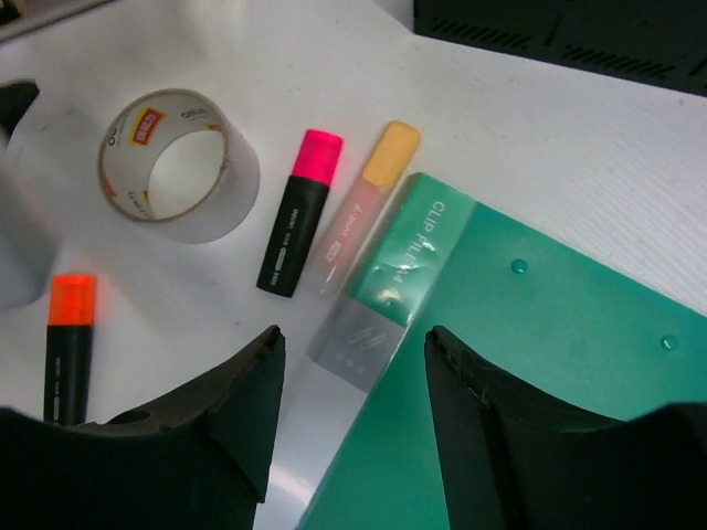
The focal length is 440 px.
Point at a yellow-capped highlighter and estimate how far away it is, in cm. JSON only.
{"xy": [365, 203], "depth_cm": 26.0}
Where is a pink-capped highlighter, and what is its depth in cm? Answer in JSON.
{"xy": [301, 213], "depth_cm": 26.3}
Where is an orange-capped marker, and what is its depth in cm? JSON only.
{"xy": [66, 343], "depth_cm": 26.9}
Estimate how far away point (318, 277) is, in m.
0.260
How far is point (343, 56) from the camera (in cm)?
29.1
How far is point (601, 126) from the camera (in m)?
0.261
